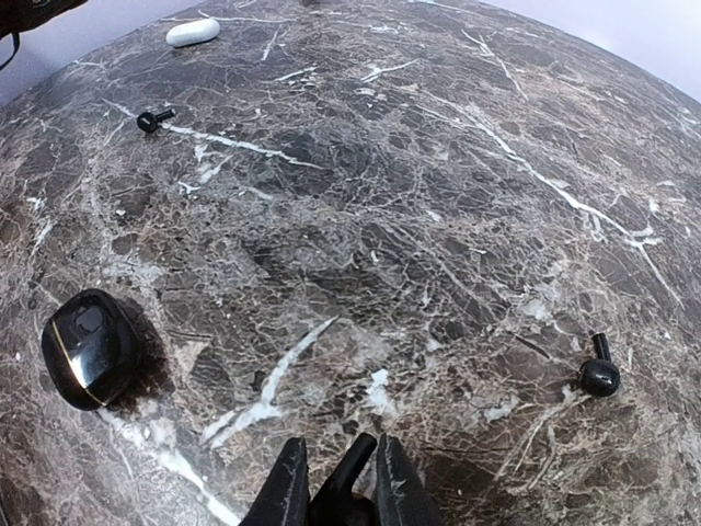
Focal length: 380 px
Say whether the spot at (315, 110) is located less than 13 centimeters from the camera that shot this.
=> no
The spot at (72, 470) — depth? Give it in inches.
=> 4.4 inches
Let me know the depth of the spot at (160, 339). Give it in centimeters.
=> 15.0 centimeters
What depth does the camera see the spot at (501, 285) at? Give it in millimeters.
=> 158 millimeters
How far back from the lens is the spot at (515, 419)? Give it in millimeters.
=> 123 millimeters
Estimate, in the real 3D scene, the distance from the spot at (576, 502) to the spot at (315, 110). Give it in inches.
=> 10.6 inches
